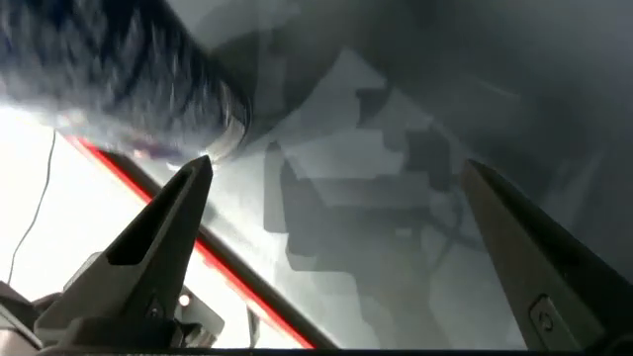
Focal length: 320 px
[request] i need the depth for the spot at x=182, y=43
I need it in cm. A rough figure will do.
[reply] Roughly 10 centimeters.
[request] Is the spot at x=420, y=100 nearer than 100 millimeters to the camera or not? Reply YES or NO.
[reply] NO.
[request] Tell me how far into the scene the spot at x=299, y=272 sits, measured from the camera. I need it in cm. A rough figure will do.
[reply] Roughly 20 centimeters.
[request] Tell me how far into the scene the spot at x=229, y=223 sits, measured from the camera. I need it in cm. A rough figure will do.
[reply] Roughly 20 centimeters.
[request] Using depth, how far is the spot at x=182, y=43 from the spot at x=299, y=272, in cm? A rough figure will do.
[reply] Roughly 14 centimeters.
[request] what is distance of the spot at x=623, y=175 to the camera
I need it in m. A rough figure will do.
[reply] Roughly 0.21 meters.
